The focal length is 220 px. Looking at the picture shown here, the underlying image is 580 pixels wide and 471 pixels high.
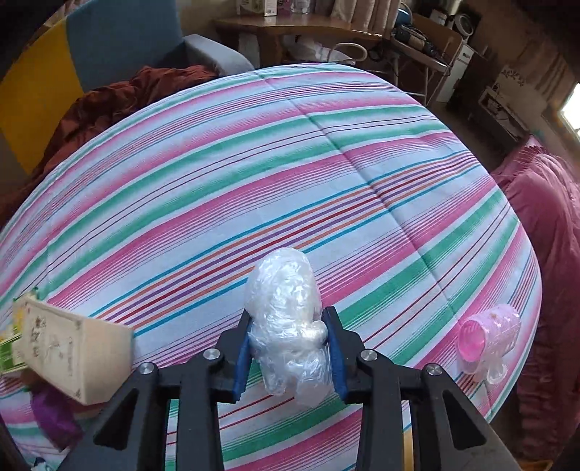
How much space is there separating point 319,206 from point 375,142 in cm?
11.7

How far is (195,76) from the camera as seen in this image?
0.985 ft

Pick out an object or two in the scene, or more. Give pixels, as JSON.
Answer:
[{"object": "crumpled clear plastic bag wad", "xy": [286, 314]}, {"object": "pink clear cup", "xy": [488, 334]}]

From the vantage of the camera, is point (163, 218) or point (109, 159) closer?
point (163, 218)

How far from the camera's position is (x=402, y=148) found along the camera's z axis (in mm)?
211

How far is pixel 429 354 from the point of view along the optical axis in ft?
0.43

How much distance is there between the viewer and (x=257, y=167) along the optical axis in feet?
0.60

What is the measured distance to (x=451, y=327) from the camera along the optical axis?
0.14 meters

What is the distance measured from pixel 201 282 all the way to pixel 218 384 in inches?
3.46

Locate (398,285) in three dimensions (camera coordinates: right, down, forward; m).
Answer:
(0.081, 0.024, 0.150)

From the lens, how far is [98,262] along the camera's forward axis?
140mm

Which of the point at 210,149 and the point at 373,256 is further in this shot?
the point at 210,149

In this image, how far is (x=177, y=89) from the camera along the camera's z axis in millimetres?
296

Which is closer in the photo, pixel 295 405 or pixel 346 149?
pixel 295 405

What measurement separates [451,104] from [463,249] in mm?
2197

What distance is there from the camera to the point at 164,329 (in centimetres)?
12.8

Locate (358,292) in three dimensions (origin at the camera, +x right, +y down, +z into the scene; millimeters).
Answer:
(48, 27, 147)

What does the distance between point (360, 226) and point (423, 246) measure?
0.06 meters
